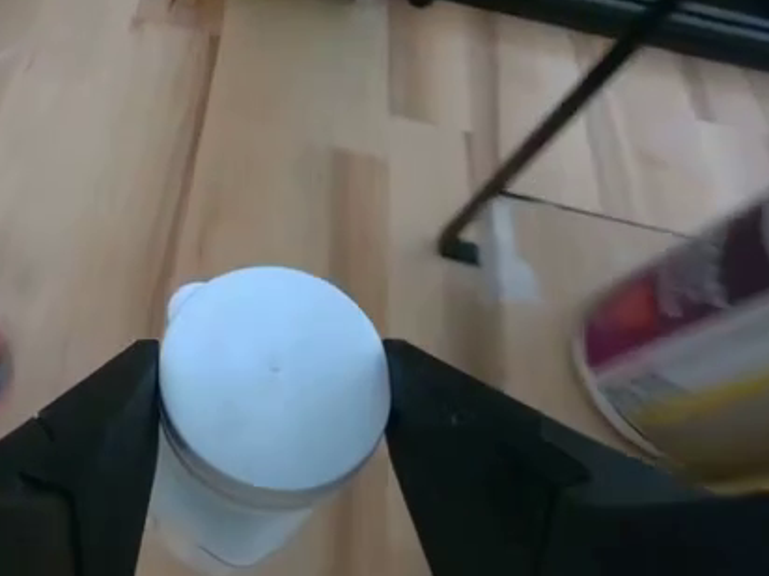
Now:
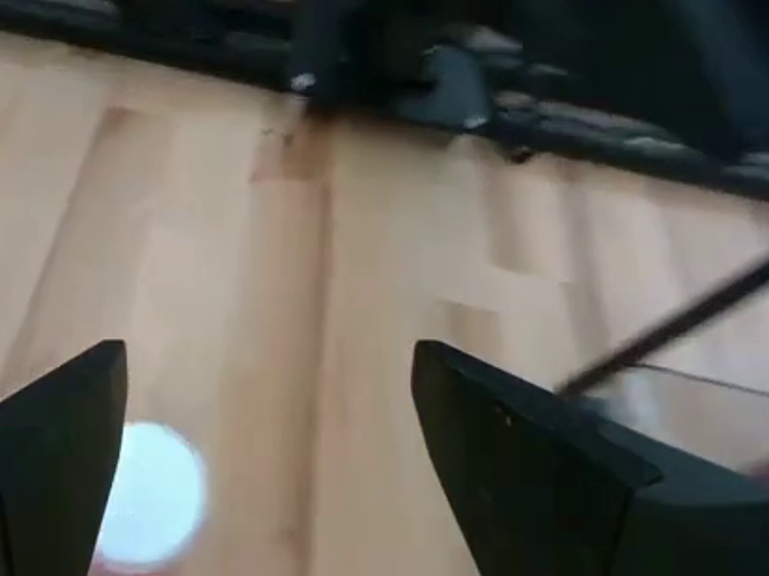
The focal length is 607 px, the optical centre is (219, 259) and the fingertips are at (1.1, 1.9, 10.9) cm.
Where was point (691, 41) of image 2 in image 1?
out of view
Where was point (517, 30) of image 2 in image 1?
out of view
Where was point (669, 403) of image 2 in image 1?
[527, 229]
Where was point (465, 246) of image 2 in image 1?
[361, 95]
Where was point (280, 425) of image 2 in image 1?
[135, 261]
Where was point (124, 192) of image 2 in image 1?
out of view
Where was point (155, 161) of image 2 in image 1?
[26, 7]
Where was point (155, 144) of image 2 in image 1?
out of view
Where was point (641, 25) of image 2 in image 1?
out of view
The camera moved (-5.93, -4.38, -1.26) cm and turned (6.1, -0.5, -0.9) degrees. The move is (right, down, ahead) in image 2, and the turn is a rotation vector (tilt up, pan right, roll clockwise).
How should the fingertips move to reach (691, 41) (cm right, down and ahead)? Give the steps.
Same point in image 1: out of view, so can't triangulate
Depth ≈ 12.2 cm
Right of the camera = (x - centre x) · depth / focal length = (691 - 219) · 12.2 / 607 = 9.5 cm
Down from the camera = (y - centre y) · depth / focal length = (41 - 259) · 12.2 / 607 = -4.4 cm
Offset = (right, down, depth) - fingertips = (9.5, -4.4, 12.2) - (1.1, 1.9, 10.9) = (8.4, -6.3, 1.3) cm
If I closed now, would that point be between the fingertips? no
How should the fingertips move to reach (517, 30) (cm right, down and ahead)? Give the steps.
Same point in image 1: out of view, so can't triangulate
Depth ≈ 15.9 cm
Right of the camera = (x - centre x) · depth / focal length = (517 - 219) · 15.9 / 607 = 7.8 cm
Down from the camera = (y - centre y) · depth / focal length = (30 - 259) · 15.9 / 607 = -6.0 cm
Offset = (right, down, depth) - fingertips = (7.8, -6.0, 15.9) - (1.1, 1.9, 10.9) = (6.7, -7.9, 5.0) cm
If I closed now, would that point be between the fingertips? no
